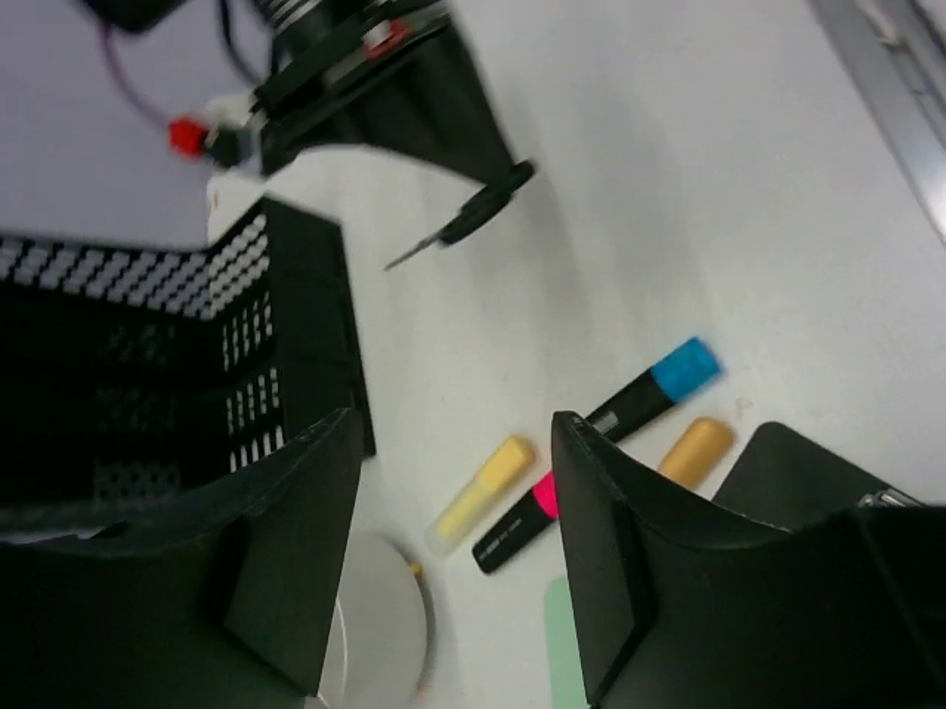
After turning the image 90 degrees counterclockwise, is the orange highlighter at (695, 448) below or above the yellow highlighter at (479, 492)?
above
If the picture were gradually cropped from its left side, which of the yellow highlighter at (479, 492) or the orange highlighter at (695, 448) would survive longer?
the orange highlighter
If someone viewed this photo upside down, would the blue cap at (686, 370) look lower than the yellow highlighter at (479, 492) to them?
yes
